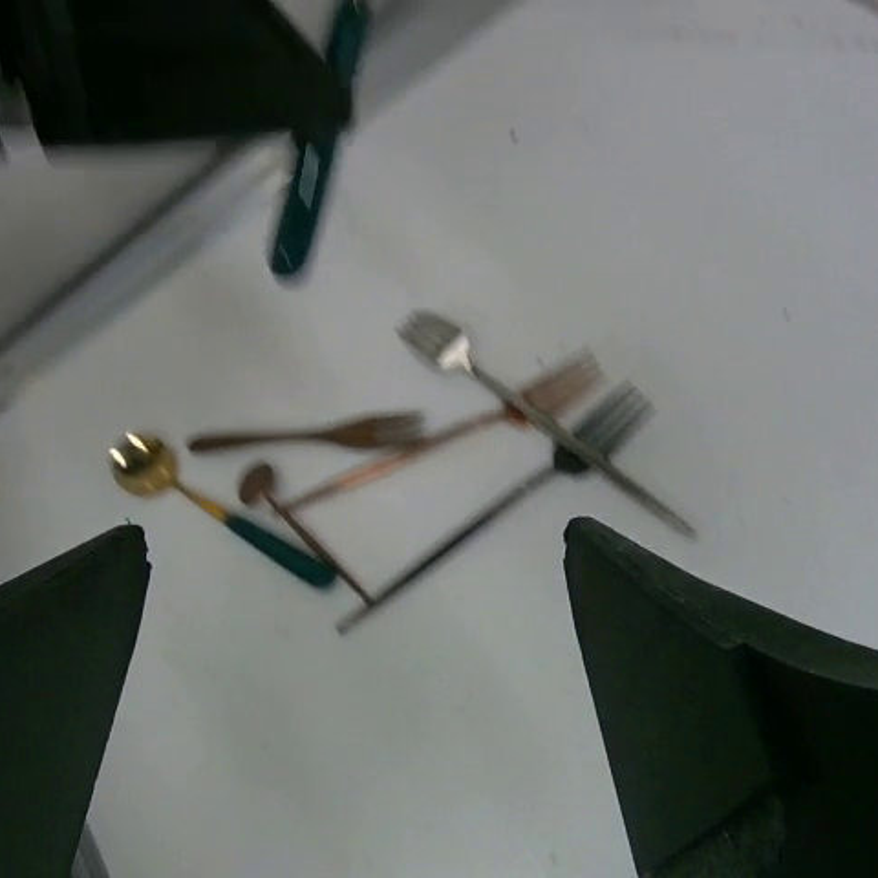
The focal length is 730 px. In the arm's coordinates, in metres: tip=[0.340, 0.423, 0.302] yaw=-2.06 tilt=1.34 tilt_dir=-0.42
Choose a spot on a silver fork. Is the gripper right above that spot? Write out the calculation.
Silver fork: at (439, 339)
Spot straight below the gripper: (511, 693)
Gap right in the image: about -0.023 m
Gap up in the image: about 0.212 m
Image right, in the arm's axes = (cos(yaw), sin(yaw)) = (cos(-2.06), sin(-2.06)) = (-0.470, -0.883)
Image up, in the arm's axes = (-sin(yaw), cos(yaw)) = (0.883, -0.470)
Move = gap right * image right + gap up * image up = -0.023 * (-0.470, -0.883) + 0.212 * (0.883, -0.470) = (0.198, -0.079) m
Goal = tip + move = (0.340, 0.423) + (0.198, -0.079) = (0.538, 0.344) m
Length of the move = sqrt(0.198^2 + (-0.079)^2) = 0.213 m
Lined up (within 0.02 m)? 0.213 >= 0.02, so no
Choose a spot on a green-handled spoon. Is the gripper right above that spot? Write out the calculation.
Green-handled spoon: at (147, 471)
Spot straight below the gripper: (511, 693)
Gap right in the image: about -0.225 m
Gap up in the image: about 0.148 m
Image right, in the arm's axes = (cos(yaw), sin(yaw)) = (cos(-2.06), sin(-2.06)) = (-0.470, -0.883)
Image up, in the arm's axes = (-sin(yaw), cos(yaw)) = (0.883, -0.470)
Move = gap right * image right + gap up * image up = -0.225 * (-0.470, -0.883) + 0.148 * (0.883, -0.470) = (0.236, 0.129) m
Goal = tip + move = (0.340, 0.423) + (0.236, 0.129) = (0.576, 0.552) m
Length of the move = sqrt(0.236^2 + 0.129^2) = 0.269 m
Lined up (within 0.02 m)? 0.269 >= 0.02, so no
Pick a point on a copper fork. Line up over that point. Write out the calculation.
Copper fork: at (562, 385)
Spot straight below the gripper: (511, 693)
Gap right in the image: about 0.047 m
Gap up in the image: about 0.170 m
Image right, in the arm's axes = (cos(yaw), sin(yaw)) = (cos(-2.06), sin(-2.06)) = (-0.470, -0.883)
Image up, in the arm's axes = (-sin(yaw), cos(yaw)) = (0.883, -0.470)
Move = gap right * image right + gap up * image up = 0.047 * (-0.470, -0.883) + 0.170 * (0.883, -0.470) = (0.128, -0.121) m
Goal = tip + move = (0.340, 0.423) + (0.128, -0.121) = (0.468, 0.302) m
Length of the move = sqrt(0.128^2 + (-0.121)^2) = 0.176 m
Lined up before moving (within 0.02 m)? 0.176 >= 0.02, so no
